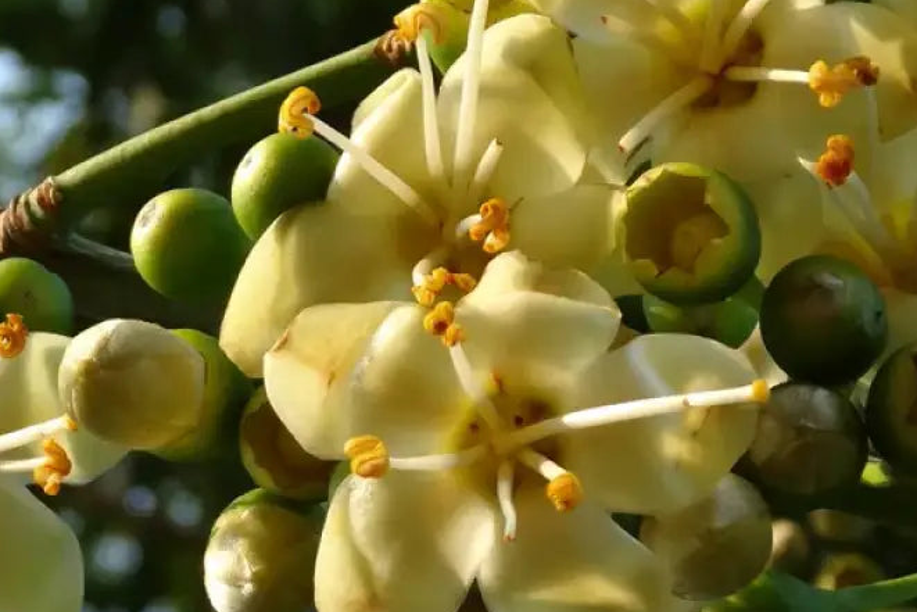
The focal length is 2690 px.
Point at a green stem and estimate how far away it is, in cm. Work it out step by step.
Position in the image: (204, 135)
Endpoints: (32, 215), (379, 54)
Size in the image = sqrt((379 - 32)^2 + (215 - 54)^2) = 383 px
True size ≈ 1.6 cm
Distance from the camera = focal length * true size / size in the image = 2690 * 1.6 / 383 = 11.2 cm
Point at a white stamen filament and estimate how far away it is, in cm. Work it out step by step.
Position in the image: (631, 412)
Endpoints: (495, 446), (765, 387)
Size in the image = sqrt((765 - 495)^2 + (446 - 387)^2) = 276 px
True size ≈ 1.1 cm
Distance from the camera = focal length * true size / size in the image = 2690 * 1.1 / 276 = 10.7 cm
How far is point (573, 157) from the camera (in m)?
0.108
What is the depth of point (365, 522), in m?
0.105
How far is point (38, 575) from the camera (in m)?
0.115
